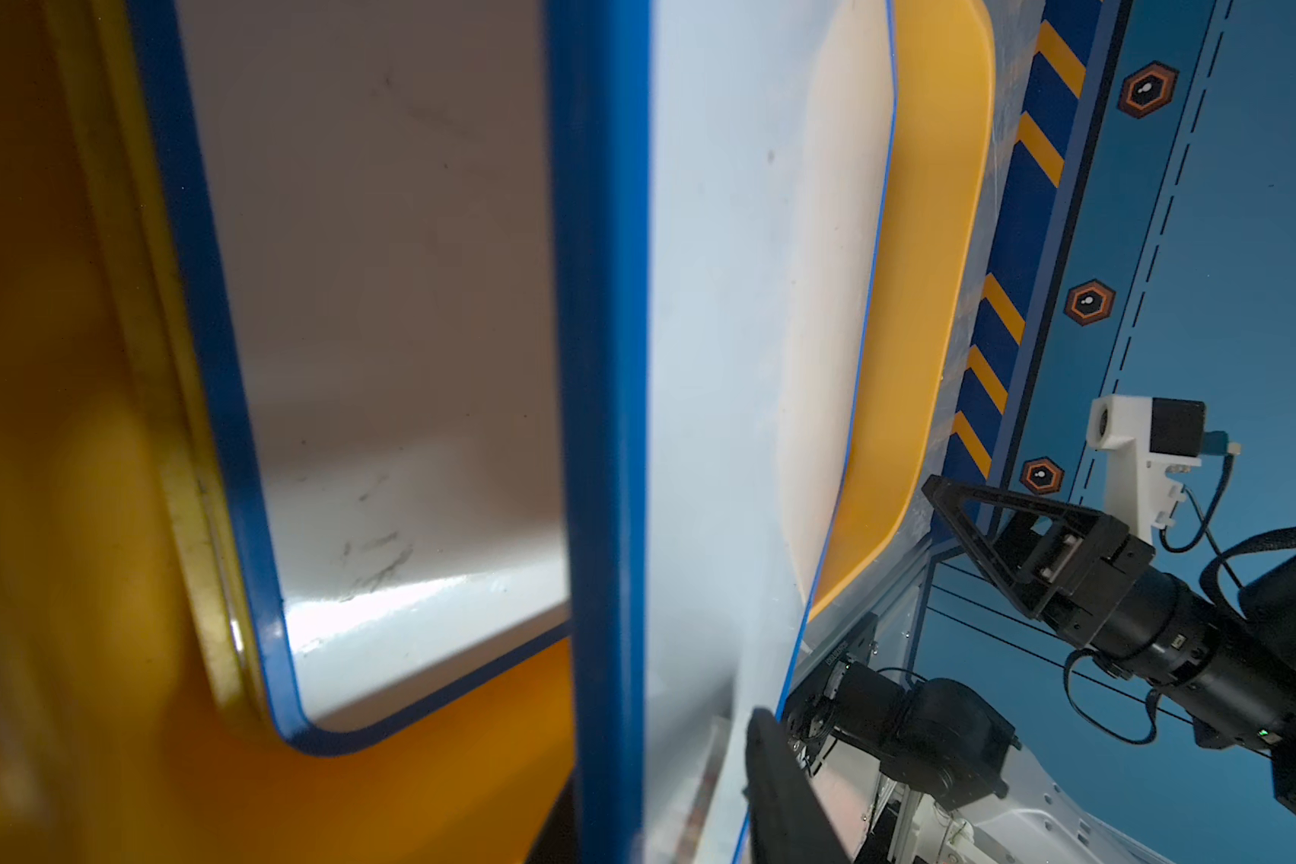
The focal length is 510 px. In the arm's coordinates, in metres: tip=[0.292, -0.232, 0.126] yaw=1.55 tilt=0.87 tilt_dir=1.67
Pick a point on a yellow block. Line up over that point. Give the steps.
Yellow block: pixel (941, 29)
Spot straight below the gripper: (439, 542)
Gap right in the image ≈ 0.226 m
Gap up in the image ≈ 0.159 m
Image right, in the arm's axes = (cos(yaw), sin(yaw)) = (cos(1.55), sin(1.55)) = (0.021, 1.000)
Image up, in the arm's axes = (-sin(yaw), cos(yaw)) = (-1.000, 0.021)
Move = gap right × image right + gap up × image up = 0.226 × (0.021, 1.000) + 0.159 × (-1.000, 0.021) = (-0.154, 0.229) m
Target = tip + move = (0.292, -0.232) + (-0.154, 0.229) = (0.138, -0.003) m
Distance to move = √((-0.154)² + 0.229²) = 0.276 m
Lined up already (within 0.02 m)? 0.276 ≥ 0.02, so no
